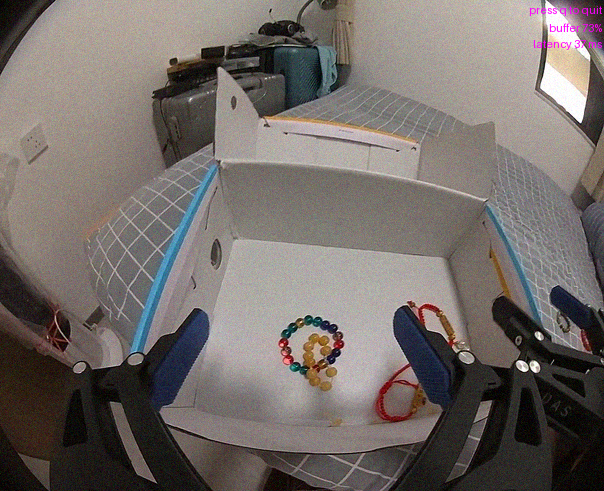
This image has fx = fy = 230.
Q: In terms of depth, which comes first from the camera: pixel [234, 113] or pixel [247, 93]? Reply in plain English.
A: Pixel [234, 113] is nearer.
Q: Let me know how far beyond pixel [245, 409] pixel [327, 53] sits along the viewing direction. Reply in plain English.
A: It's 588mm deeper.
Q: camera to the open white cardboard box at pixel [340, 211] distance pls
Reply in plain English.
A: The camera is 263mm from the open white cardboard box at pixel [340, 211].
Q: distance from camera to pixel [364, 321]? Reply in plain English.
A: Roughly 246mm from the viewpoint.
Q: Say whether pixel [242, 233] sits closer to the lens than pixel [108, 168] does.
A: Yes.
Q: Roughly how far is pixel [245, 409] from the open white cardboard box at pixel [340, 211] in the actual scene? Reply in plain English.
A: I'd say 235mm.
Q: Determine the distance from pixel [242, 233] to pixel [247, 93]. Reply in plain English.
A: 589mm or so.
